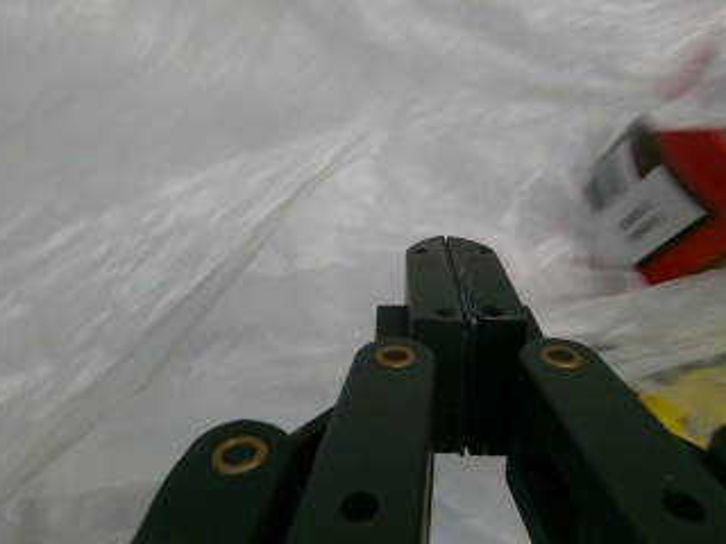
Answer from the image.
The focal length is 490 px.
**Depth-wise, which is further back, the spot at (x=257, y=202) or the spot at (x=380, y=53)?**
the spot at (x=380, y=53)

**Work out how far the spot at (x=704, y=166) is from the camera's viewpoint. Roughly is fine.**
0.13 m

**Which is farther out, the spot at (x=670, y=211) or the spot at (x=509, y=332)?**
the spot at (x=670, y=211)

**Between the spot at (x=273, y=109) and the spot at (x=429, y=381), what's closest to the camera?**
the spot at (x=429, y=381)

